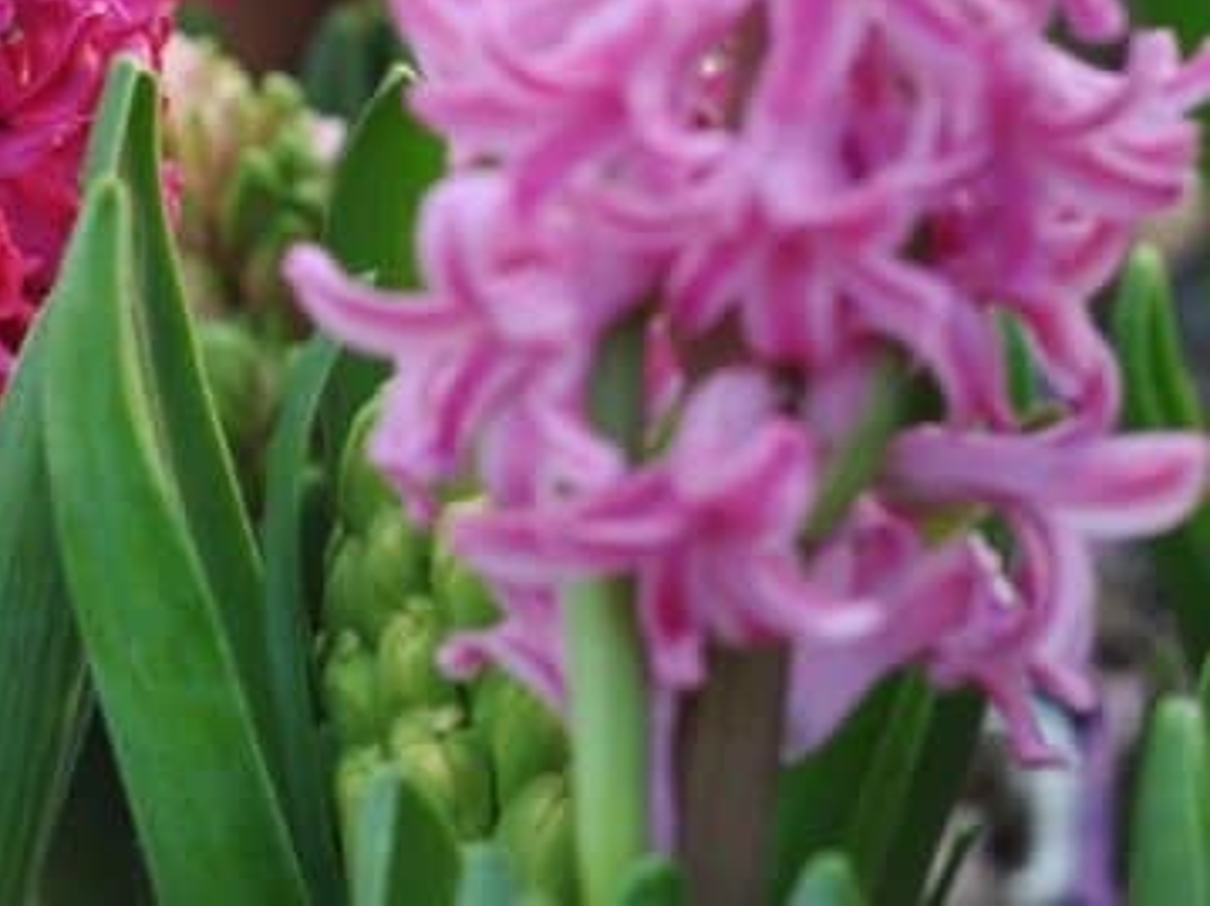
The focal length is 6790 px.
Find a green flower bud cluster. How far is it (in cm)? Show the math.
Pixel: (240, 220)
Edges: (224, 52), (254, 476)
Span in the image = √((254 − 224)² + (476 − 52)²) = 425 px
Actual span ≈ 5.5 cm
Depth = focal length × actual span ÷ span in the image = 6790 × 5.5 ÷ 425 = 87.9 cm
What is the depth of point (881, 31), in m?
0.641
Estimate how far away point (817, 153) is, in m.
0.636
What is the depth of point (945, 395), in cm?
65.5
